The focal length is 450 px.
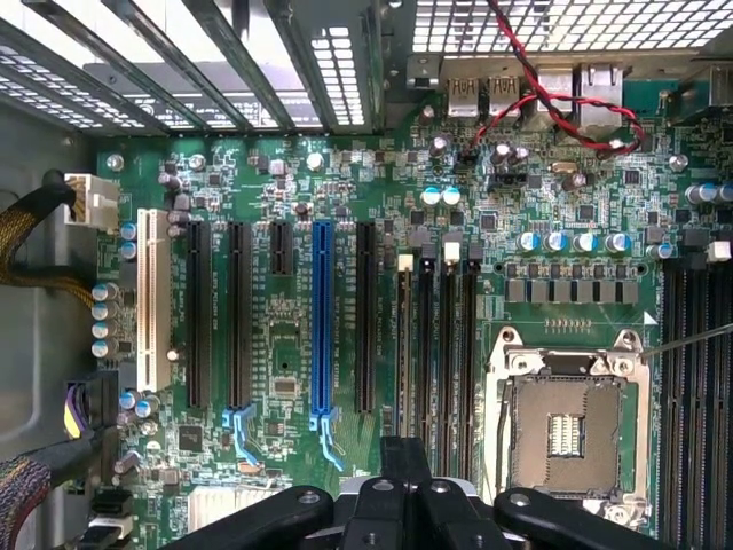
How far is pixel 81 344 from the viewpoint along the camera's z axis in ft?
0.727

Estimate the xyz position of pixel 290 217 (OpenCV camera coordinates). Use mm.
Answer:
(-37, -31, 220)

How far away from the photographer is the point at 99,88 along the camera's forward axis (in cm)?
16.7

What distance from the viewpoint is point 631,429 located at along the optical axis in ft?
0.697

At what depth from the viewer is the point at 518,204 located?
8.44 inches

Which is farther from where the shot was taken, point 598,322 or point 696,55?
point 598,322

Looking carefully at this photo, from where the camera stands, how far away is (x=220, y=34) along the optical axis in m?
0.128

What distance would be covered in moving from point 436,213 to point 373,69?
82 mm

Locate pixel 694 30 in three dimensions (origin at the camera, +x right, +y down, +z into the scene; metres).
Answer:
(0.118, -0.090, 0.160)

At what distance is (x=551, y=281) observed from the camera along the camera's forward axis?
0.694ft

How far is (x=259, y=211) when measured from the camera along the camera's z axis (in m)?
0.221

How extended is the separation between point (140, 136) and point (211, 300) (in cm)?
9.0

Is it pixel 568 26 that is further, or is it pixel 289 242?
pixel 289 242

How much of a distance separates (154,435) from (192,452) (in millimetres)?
22

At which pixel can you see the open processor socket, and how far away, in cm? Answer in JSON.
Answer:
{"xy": [567, 424], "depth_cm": 21.4}

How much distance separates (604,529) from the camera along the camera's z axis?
82mm

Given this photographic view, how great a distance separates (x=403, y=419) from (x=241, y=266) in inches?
4.21
